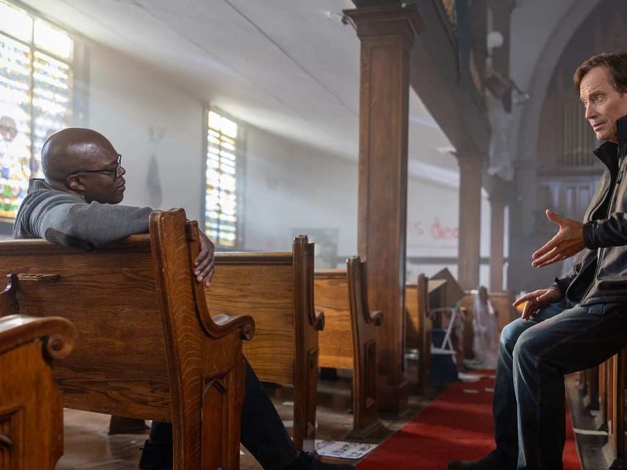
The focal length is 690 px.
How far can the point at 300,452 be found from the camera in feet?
6.43

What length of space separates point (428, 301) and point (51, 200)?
3.35m

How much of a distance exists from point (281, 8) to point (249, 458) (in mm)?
4350

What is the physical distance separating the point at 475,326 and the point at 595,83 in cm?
418

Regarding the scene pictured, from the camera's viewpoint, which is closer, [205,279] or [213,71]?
[205,279]

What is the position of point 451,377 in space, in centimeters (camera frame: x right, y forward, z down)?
(96, 476, 99)

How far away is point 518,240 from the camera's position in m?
10.6

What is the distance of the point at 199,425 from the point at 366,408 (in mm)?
1679

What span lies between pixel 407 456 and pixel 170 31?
615cm

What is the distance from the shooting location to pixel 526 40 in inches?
419

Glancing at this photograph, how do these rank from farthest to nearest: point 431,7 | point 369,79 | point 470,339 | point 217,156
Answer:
point 217,156 → point 470,339 → point 431,7 → point 369,79

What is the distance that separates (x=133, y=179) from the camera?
9238 millimetres

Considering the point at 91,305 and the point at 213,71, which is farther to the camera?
the point at 213,71

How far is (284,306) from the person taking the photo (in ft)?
8.02

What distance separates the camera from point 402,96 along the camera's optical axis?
12.7ft

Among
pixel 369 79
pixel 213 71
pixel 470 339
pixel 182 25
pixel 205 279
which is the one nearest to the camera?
pixel 205 279

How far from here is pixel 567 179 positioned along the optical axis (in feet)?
34.3

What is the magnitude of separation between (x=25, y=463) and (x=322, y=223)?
13566mm

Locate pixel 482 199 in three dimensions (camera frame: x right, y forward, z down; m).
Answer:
(3.37, 13.65, -0.71)

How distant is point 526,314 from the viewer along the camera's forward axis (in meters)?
2.09

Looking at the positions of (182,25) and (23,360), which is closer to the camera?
(23,360)

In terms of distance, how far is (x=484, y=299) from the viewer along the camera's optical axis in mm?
5782

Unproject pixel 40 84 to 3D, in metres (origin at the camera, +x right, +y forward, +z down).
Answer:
(-2.95, 7.60, -1.63)
